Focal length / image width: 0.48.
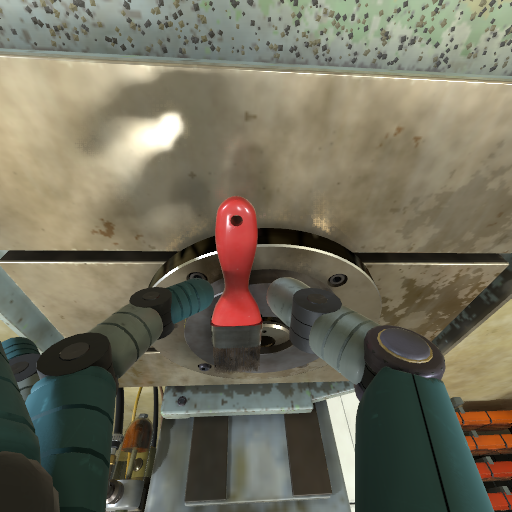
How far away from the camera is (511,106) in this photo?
0.188 m

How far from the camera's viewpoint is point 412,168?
218mm

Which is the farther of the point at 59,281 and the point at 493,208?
the point at 59,281

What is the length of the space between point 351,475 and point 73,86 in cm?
272.0

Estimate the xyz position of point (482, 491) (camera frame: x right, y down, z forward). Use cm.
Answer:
(6.4, 6.7, 7.3)

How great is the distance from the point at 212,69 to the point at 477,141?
210 mm

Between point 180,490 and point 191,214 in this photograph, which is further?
point 180,490

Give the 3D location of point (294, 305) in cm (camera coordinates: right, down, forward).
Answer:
(2.4, 3.1, 16.3)

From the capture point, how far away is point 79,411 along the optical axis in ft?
0.299

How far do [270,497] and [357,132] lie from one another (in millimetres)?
571

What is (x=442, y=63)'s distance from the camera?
22.2 centimetres

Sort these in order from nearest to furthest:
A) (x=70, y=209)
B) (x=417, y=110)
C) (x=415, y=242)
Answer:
(x=417, y=110)
(x=70, y=209)
(x=415, y=242)

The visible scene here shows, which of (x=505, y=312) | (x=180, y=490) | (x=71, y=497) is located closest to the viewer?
(x=71, y=497)

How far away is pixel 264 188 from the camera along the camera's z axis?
0.224 meters

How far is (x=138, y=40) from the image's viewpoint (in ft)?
0.666

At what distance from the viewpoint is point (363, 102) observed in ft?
0.597

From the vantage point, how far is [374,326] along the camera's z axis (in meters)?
0.139

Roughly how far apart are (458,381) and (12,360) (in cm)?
381.5

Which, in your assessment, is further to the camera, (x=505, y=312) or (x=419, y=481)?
(x=505, y=312)

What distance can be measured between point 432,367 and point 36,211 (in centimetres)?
31.0

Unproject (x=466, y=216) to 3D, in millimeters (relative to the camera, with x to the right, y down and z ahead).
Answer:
(209, -39, 255)

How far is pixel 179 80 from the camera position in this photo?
0.168 meters

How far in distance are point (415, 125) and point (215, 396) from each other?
546 mm
